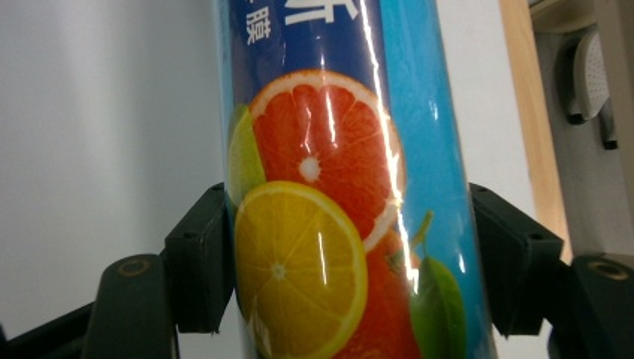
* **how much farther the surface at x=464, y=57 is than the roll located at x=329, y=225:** 242 millimetres.
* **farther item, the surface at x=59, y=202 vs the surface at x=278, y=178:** The surface at x=59, y=202.
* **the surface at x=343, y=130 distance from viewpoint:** 68 millimetres.
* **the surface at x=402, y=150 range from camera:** 69 millimetres.
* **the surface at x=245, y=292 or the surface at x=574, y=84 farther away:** The surface at x=574, y=84.
